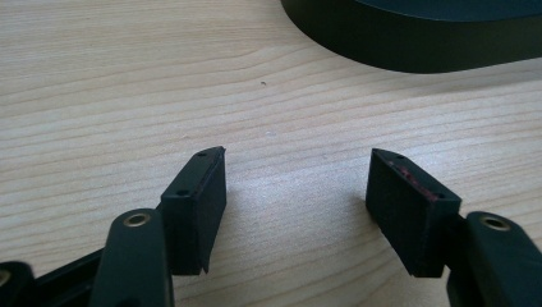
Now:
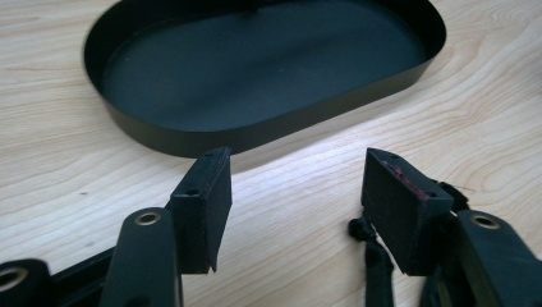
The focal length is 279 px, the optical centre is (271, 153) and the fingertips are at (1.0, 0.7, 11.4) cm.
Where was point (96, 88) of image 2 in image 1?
out of view
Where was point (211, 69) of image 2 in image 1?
out of view
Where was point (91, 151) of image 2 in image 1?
[269, 45]
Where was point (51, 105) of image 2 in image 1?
[229, 0]
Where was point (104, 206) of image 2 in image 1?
[284, 99]
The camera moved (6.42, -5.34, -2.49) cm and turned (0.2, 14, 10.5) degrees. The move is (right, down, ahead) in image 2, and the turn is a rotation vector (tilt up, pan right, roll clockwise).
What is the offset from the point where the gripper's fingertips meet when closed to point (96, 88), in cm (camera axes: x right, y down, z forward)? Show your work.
Match in image 1: out of view, so can't triangulate
Depth ≈ 16.3 cm
Right of the camera = (x - centre x) · depth / focal length = (96 - 271) · 16.3 / 279 = -10.2 cm
Down from the camera = (y - centre y) · depth / focal length = (88 - 153) · 16.3 / 279 = -3.8 cm
From the fingertips = (right, down, depth) - fingertips = (-10.2, -3.8, 16.3) - (1.0, 0.7, 11.4) = (-11.2, -4.5, 4.9) cm
Would the fingertips close on that exact spot? no
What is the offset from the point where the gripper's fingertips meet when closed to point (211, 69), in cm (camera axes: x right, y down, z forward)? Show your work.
Match in image 1: out of view, so can't triangulate
Depth ≈ 22.0 cm
Right of the camera = (x - centre x) · depth / focal length = (211 - 271) · 22.0 / 279 = -4.7 cm
Down from the camera = (y - centre y) · depth / focal length = (69 - 153) · 22.0 / 279 = -6.6 cm
From the fingertips = (right, down, depth) - fingertips = (-4.7, -6.6, 22.0) - (1.0, 0.7, 11.4) = (-5.7, -7.3, 10.6) cm
Would the fingertips close on that exact spot? no
